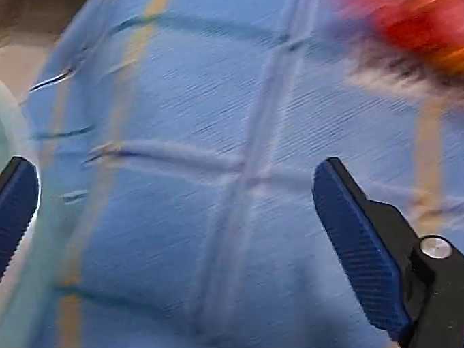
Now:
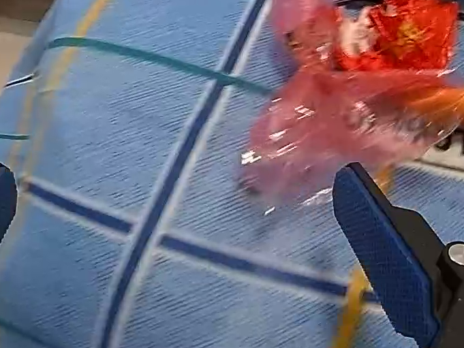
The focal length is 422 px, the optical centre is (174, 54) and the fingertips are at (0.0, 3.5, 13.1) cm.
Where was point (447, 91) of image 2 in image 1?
out of view
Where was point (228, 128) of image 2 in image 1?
[307, 80]
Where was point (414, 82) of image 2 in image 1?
[449, 37]
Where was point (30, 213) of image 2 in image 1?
[120, 177]
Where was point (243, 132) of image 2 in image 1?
[318, 83]
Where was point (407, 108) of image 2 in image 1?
[445, 60]
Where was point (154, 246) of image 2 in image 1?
[255, 184]
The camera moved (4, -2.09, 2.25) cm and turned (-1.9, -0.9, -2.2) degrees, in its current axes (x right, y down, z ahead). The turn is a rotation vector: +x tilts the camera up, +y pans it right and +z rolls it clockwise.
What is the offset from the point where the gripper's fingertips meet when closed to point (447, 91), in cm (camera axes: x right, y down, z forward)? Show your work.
Same point in image 1: out of view, so can't triangulate
Estimated depth ≈ 15.0 cm
Right of the camera ≈ 11.5 cm
Down from the camera ≈ 1.6 cm
From the fingertips = (right, down, depth) - fingertips = (11.5, 1.6, 15.0) - (0.0, 3.5, 13.1) = (11.5, -1.9, 1.9) cm
Between the fingers? no
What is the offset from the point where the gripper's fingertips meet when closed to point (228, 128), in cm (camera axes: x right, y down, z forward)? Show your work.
Same point in image 1: (307, 80)
Lens distortion: small
Without the rotation = (307, 80) rotated by (1.9, 0.9, 2.2) degrees = (313, 71)
Parallax in x = 313 - 228 = 85 px
Pixels from centre = 313 - 174 = 139 px
Depth = (focal length × move right - pixels from centre × move ahead) / parallax = (422 × 4 - 139 × 2.25) / 85 = (1688 - 312.75) / 85 = 1375.25 / 85 = 16.2 cm
Right of the camera = (x - centre x) × depth / focal length = (228 - 174) × 16.2 / 422 = 2.1 cm
Down from the camera = (y - centre y) × depth / focal length = (128 - 54) × 16.2 / 422 = 2.8 cm
From the fingertips = (right, down, depth) - fingertips = (2.1, 2.8, 16.2) - (0.0, 3.5, 13.1) = (2.1, -0.7, 3.1) cm
Between the fingers? no
